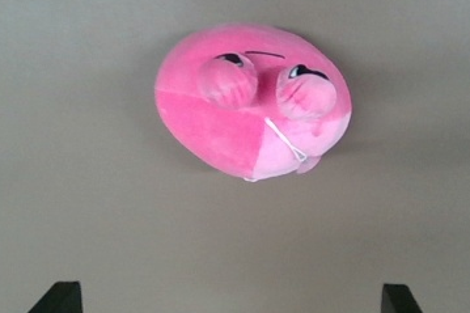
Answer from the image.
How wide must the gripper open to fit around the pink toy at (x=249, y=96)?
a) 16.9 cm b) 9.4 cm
a
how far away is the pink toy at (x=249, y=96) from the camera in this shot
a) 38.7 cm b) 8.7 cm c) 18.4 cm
a
